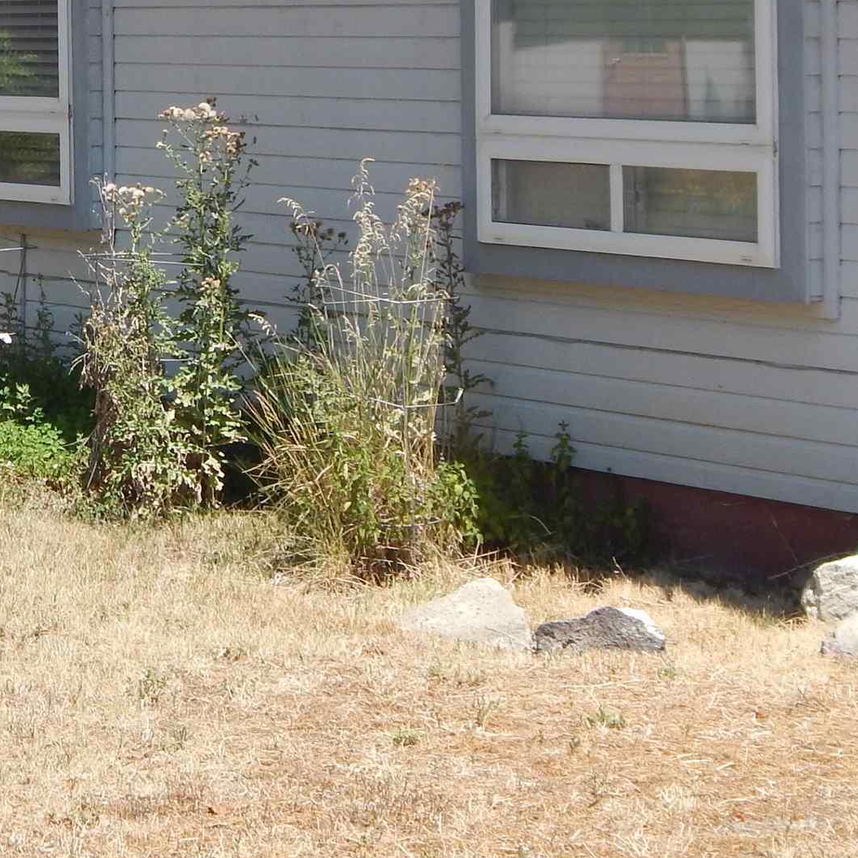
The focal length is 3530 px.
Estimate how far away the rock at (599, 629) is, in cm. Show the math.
Edge pixels: (532, 633), (663, 632)
Actual size ≈ 30.4 cm
Size in the image = √((663 − 532)² + (633 − 632)²) = 131 px
Depth = focal length × actual size ÷ size in the image = 3530 × 30.4 ÷ 131 = 819.2 cm
